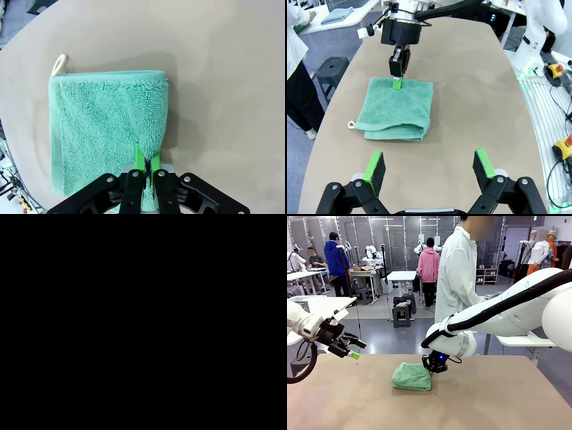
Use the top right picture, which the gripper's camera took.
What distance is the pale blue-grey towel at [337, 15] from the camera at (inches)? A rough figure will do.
30 in.
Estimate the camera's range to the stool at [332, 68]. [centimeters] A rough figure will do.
117 cm.
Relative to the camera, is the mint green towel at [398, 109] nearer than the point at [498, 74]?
Yes.
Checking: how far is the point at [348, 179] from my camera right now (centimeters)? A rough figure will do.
30 cm.
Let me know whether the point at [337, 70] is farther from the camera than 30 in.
Yes.
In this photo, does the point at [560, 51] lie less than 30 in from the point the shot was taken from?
No.
